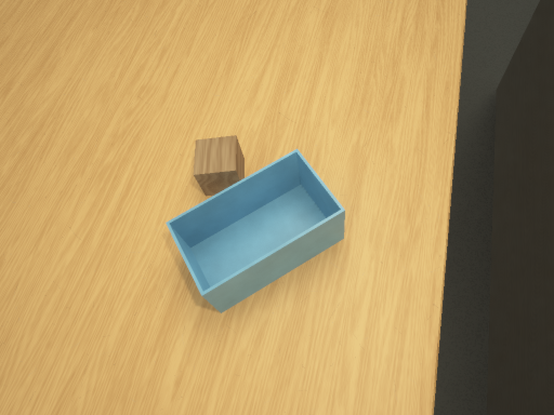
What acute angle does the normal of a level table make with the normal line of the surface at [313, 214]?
Around 0°.
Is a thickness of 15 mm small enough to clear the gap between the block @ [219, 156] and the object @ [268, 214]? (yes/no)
Yes.
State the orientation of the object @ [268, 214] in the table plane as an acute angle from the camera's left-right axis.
Around 30°.
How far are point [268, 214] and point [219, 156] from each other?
Around 82 mm.
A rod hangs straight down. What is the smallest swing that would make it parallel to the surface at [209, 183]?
Around 0°.
